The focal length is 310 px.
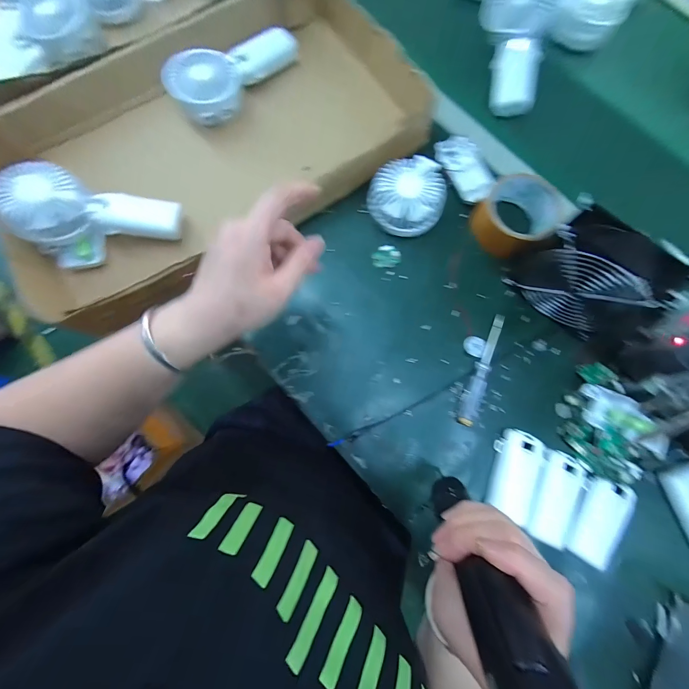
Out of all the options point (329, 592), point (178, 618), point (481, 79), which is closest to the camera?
point (178, 618)

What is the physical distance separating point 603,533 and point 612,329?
0.22 metres

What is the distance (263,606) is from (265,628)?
0.01 m

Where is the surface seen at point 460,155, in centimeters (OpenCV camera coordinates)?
(15.9, -25.8, 42.9)

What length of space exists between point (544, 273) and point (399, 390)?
0.22 meters

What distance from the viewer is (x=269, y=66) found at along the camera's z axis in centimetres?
43.9

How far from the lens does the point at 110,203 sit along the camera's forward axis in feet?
1.21

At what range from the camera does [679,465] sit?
0.34 m

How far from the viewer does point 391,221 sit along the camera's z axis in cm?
38.9

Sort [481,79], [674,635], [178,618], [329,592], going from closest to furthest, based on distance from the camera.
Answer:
1. [178,618]
2. [329,592]
3. [674,635]
4. [481,79]

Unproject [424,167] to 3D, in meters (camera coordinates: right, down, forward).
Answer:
(0.097, -0.216, 0.382)

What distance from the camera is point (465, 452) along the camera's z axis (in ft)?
1.16

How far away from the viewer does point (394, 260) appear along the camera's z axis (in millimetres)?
400

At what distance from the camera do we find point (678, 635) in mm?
308

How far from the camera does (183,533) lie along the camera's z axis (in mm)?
198

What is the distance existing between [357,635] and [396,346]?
10.50 inches

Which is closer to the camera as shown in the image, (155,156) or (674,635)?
(674,635)

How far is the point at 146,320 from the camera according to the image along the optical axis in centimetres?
24.9

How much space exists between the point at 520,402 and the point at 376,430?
0.17m

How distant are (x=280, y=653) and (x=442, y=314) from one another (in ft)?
1.12

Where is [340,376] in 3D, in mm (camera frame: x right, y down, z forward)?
(-5, 38, 376)

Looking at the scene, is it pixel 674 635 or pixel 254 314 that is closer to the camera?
pixel 254 314

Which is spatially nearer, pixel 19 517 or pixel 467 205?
pixel 19 517
